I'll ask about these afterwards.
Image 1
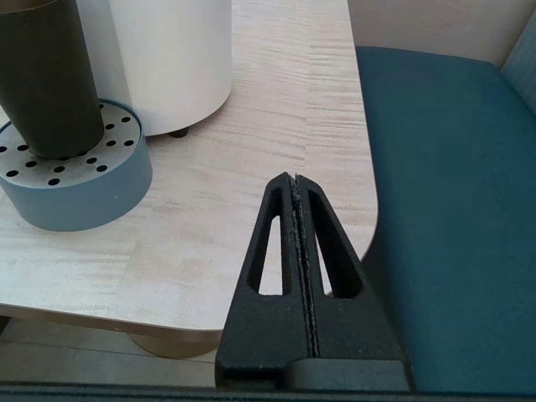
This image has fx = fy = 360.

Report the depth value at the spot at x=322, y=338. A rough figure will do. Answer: 7 centimetres.
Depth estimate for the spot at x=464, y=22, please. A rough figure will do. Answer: 124 centimetres.
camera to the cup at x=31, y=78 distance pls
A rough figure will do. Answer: 22 centimetres.
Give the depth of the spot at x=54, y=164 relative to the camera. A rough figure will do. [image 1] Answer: 27 centimetres.
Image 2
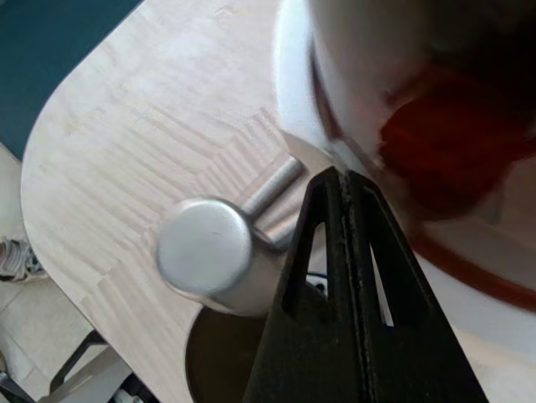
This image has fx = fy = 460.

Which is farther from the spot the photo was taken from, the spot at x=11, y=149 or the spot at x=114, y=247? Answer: The spot at x=11, y=149.
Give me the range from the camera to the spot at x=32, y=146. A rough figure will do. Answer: 47 centimetres.
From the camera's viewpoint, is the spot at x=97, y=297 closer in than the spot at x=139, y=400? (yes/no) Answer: Yes.
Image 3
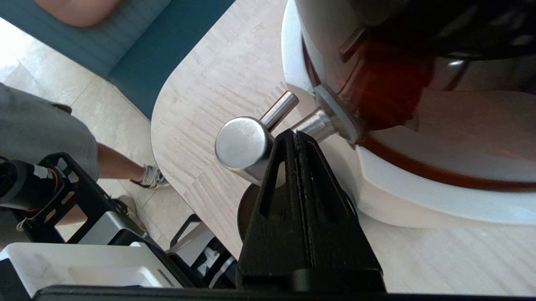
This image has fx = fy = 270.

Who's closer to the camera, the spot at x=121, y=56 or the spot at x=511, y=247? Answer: The spot at x=511, y=247.
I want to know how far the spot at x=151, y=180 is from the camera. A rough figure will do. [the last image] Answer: 125 centimetres.
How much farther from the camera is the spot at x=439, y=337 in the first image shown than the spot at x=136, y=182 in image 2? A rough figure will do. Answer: 10 centimetres.
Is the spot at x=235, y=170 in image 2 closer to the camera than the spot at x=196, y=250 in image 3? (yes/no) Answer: Yes.
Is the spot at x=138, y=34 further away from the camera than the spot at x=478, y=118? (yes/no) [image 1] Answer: No.
